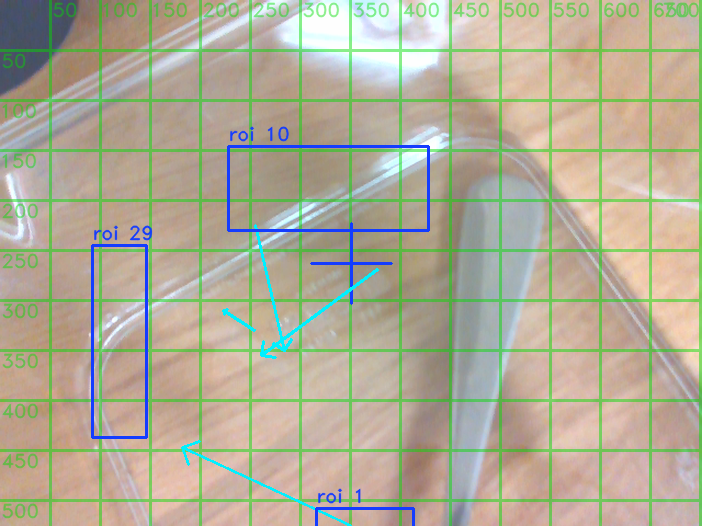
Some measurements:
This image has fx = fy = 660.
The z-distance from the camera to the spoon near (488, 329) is 18.5 centimeters.
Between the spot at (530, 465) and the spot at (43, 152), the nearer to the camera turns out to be the spot at (530, 465).
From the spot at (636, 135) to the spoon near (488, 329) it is 7.3 centimeters.
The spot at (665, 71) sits 20.2 centimeters from the camera.
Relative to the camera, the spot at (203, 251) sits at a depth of 19.7 centimeters.
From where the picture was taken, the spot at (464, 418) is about 17.9 centimeters away.
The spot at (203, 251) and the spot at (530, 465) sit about 10.9 centimeters from each other.
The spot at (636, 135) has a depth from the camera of 19.7 centimeters.
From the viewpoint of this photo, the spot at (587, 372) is 18.0 centimeters away.
